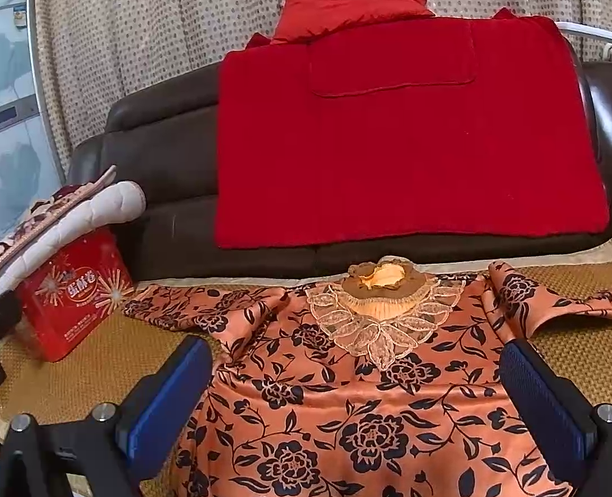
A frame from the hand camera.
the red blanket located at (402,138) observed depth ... 64 cm
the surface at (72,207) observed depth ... 62 cm
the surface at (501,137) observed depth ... 59 cm
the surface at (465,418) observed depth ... 33 cm
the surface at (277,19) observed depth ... 89 cm
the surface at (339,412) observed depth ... 40 cm
